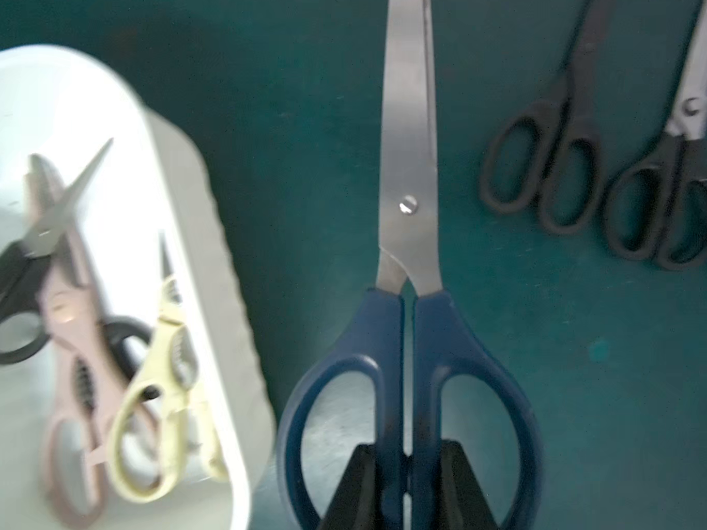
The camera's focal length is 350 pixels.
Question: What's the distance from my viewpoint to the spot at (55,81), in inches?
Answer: 8.2

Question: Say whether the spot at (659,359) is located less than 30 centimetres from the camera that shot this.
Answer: yes

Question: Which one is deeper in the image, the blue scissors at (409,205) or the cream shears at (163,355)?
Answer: cream shears

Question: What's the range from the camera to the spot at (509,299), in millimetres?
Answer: 211

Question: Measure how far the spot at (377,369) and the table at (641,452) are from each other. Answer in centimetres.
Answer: 23.0

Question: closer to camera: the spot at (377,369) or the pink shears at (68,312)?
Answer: spot at (377,369)

